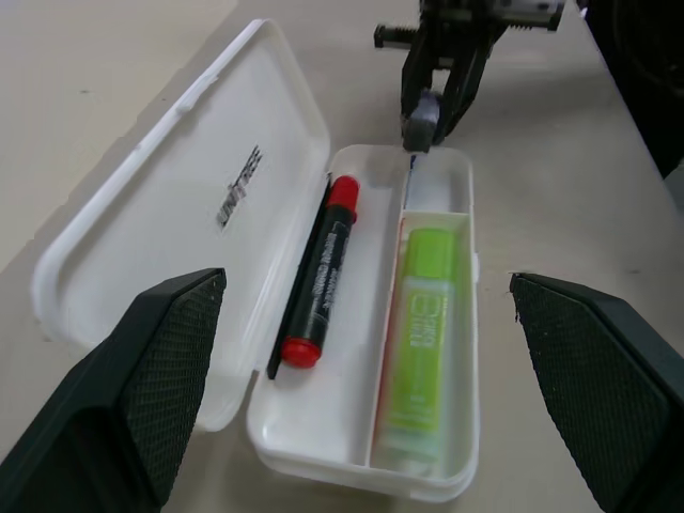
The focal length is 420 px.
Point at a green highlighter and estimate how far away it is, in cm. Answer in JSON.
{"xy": [409, 437], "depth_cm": 14.9}
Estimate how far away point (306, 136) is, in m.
0.252
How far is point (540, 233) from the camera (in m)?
0.225
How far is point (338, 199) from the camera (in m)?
0.234
